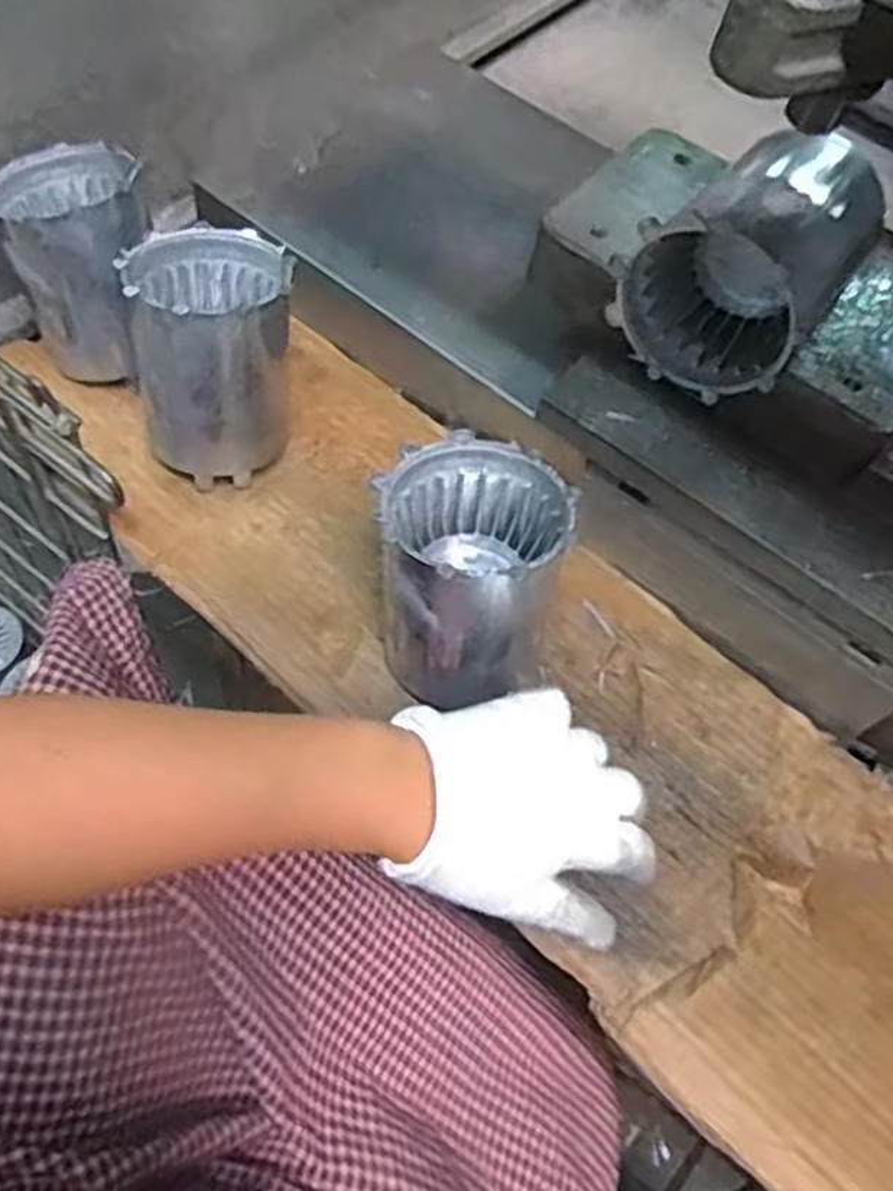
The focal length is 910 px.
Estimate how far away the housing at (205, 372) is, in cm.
54.8
